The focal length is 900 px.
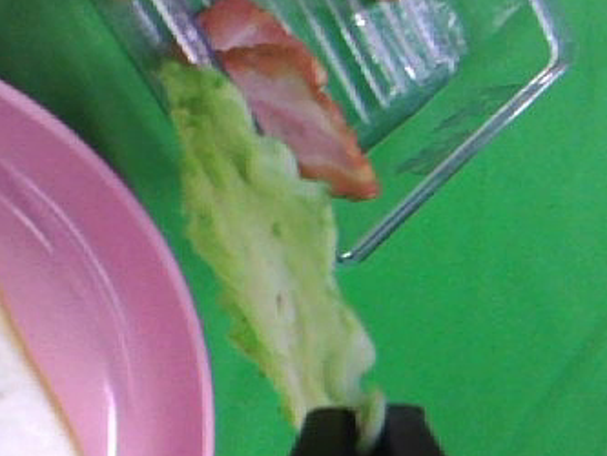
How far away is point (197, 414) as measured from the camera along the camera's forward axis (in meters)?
0.25

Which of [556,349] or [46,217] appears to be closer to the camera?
[46,217]

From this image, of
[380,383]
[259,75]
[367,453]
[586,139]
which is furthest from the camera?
[586,139]

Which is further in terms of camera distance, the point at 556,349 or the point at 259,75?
the point at 556,349

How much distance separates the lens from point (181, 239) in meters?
0.28

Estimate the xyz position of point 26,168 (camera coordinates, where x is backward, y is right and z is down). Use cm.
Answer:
(-23.4, -7.0, -1.5)

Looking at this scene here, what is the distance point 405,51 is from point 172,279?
0.472ft

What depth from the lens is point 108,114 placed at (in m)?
0.27

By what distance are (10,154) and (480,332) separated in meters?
0.20

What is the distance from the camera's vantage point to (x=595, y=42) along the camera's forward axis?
0.41 meters

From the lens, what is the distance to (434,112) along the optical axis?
1.130ft

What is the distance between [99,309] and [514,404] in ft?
0.63

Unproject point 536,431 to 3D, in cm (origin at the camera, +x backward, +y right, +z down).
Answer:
(-37.6, 9.9, 8.6)

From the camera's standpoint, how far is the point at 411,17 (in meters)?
0.34

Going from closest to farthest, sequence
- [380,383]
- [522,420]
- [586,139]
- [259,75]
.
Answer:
[259,75] → [380,383] → [522,420] → [586,139]

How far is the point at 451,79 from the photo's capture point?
13.81 inches

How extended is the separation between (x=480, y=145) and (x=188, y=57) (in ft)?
0.34

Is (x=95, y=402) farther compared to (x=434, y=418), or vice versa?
(x=434, y=418)

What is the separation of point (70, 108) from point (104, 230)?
4.4 cm

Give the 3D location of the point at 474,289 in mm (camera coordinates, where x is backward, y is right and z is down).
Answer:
(-357, 69, 25)

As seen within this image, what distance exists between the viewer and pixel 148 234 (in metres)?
0.24

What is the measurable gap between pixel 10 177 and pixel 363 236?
0.10m

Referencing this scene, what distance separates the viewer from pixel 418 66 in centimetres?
34.4
